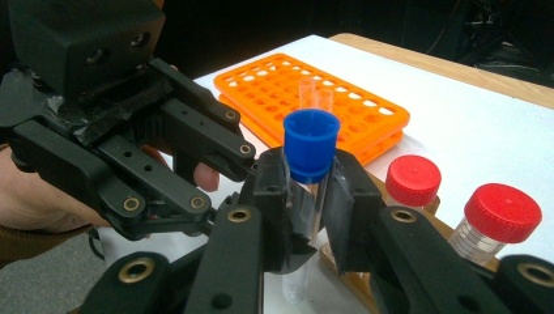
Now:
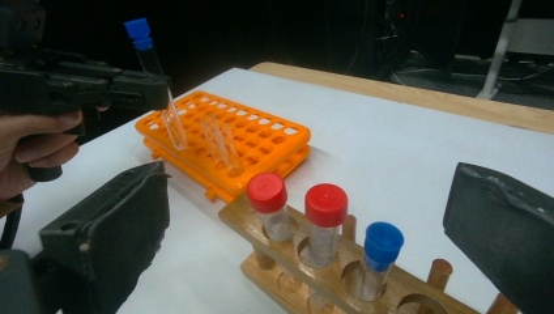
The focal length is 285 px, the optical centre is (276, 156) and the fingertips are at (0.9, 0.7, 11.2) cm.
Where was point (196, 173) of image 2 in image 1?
[274, 139]
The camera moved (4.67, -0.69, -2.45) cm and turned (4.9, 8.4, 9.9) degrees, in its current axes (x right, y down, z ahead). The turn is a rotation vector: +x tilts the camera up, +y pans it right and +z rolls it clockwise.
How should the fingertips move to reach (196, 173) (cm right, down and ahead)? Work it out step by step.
Match in image 1: (274, 139)
Lens distortion: small
Without the rotation = (274, 139) rotated by (-4.9, -8.4, -9.9) degrees = (231, 167)
Shift in x = 231 - 196 = 35 px
Pixels from centre = 231 - 276 = -45 px
Depth = (focal length * move right - pixels from centre * move ahead) / shift = (285 * 4.67 - (-45) * (-2.45)) / 35 = (1330.95 - 110.25) / 35 = 1220.7 / 35 = 34.9 cm
Right of the camera = (x - centre x) * depth / focal length = (196 - 276) * 34.9 / 285 = -9.8 cm
Down from the camera = (y - centre y) * depth / focal length = (173 - 156) * 34.9 / 285 = 2.1 cm
Offset = (right, down, depth) - fingertips = (-9.8, 2.1, 34.9) - (0.9, 0.7, 11.2) = (-10.7, 1.4, 23.7) cm
If I closed now, would that point be between the fingertips? no
